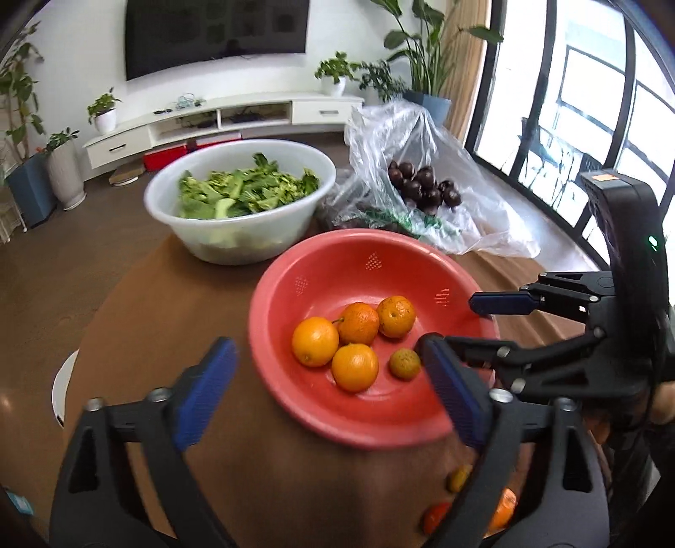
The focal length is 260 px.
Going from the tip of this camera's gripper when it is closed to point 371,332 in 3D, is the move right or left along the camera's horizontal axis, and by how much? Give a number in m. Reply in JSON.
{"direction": "right", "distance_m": 0.034}

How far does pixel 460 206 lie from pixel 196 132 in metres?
1.80

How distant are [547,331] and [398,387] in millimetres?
228

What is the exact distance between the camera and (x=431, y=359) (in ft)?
0.33

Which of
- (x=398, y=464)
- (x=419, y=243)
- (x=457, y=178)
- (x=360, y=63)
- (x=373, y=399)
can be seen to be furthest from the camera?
(x=360, y=63)

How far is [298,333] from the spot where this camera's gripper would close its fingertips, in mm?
71

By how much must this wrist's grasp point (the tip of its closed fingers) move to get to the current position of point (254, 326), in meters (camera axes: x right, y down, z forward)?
(-0.051, 0.004, 0.039)

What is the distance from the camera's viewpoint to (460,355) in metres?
0.15

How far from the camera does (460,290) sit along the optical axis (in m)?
0.22

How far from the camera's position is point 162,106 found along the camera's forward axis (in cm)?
135.1

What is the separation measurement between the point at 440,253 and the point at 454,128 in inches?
95.76

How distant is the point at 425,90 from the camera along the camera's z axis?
5.254 ft

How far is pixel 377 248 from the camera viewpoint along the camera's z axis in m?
0.26

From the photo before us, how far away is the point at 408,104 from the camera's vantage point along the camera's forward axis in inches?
12.24

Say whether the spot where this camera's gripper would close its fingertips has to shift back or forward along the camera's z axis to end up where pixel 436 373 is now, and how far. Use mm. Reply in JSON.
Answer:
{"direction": "back", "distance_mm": 36}

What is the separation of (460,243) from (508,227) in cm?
7.5

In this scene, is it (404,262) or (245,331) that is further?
(404,262)

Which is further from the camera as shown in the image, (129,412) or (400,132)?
(400,132)

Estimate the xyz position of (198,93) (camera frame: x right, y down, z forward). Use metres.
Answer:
(-0.973, -1.311, 1.421)

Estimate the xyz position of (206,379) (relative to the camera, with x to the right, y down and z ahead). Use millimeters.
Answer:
(-44, 39, 80)

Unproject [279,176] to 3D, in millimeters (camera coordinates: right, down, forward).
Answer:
(-70, -133, 348)

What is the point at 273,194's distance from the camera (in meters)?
0.30

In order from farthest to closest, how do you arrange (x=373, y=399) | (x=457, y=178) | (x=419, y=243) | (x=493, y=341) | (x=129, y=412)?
(x=457, y=178)
(x=419, y=243)
(x=373, y=399)
(x=493, y=341)
(x=129, y=412)

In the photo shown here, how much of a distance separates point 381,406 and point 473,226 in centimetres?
27.0

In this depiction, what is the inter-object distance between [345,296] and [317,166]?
7.05 inches

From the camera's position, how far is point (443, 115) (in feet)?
5.75

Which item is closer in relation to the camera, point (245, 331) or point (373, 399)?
point (373, 399)
